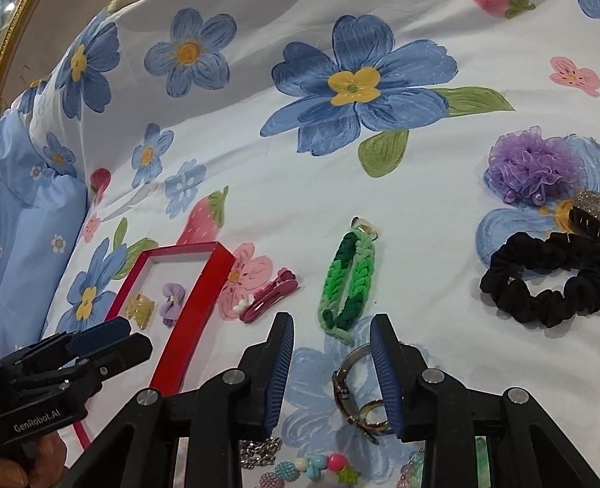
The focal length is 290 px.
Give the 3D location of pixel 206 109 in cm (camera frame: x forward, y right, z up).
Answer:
(47.3, -17.2, 24.0)

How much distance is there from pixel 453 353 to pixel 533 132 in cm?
18.8

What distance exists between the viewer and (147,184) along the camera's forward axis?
51.2cm

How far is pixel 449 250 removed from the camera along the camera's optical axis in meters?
0.185

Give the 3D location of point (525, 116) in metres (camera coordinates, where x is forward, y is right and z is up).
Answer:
(0.214, 0.227, 0.133)

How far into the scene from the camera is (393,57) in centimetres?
34.2

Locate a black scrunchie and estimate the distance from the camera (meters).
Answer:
(545, 278), 0.129 meters

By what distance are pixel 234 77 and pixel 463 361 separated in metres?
0.493

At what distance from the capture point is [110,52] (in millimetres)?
393

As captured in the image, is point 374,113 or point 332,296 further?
point 374,113

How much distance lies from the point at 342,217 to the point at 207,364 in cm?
17.7

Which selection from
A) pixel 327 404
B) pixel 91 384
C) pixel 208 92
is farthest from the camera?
pixel 208 92

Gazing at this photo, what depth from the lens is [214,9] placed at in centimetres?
35.5

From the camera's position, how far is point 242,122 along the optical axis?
1.457 ft

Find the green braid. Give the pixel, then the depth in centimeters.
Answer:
(345, 281), 21.4 centimeters

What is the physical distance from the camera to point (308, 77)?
40.1cm

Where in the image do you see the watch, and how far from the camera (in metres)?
(359, 395), 0.163 metres

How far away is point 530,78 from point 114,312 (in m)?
0.642

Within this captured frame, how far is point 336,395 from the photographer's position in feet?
0.550

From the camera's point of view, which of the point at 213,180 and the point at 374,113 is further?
the point at 213,180
